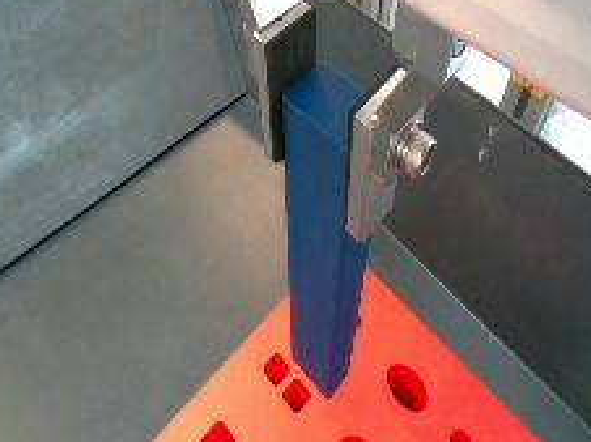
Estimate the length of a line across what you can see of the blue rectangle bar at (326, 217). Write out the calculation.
Physical span ≈ 15.4 cm
Edges: (321, 64), (332, 390)
Apparent span = √((332 − 321)² + (390 − 64)²) = 326 px
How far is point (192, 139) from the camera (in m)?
0.541
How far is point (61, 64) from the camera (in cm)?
46.9
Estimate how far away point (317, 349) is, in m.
0.222
